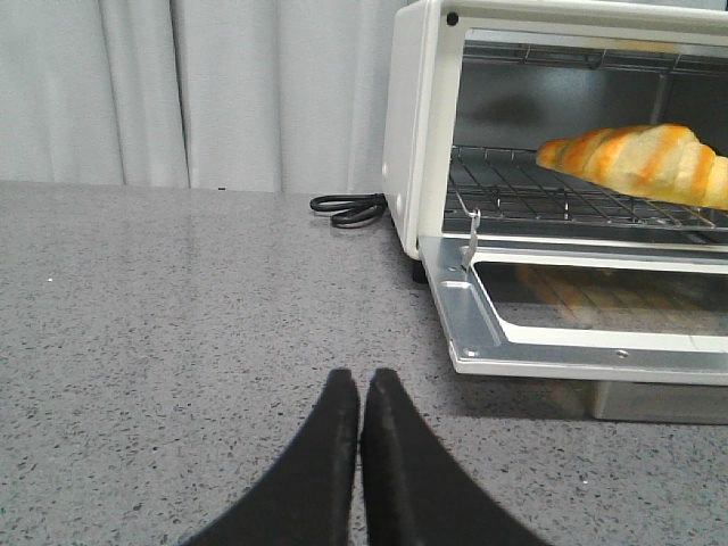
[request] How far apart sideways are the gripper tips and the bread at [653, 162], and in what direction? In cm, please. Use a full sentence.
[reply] Laterally, the bread at [653, 162] lies away from the gripper tips by 20.5 centimetres to the right.
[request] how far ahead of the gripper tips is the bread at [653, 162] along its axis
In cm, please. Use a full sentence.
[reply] Looking down the gripper's axis, the fingertips are behind the bread at [653, 162] by 29.0 centimetres.
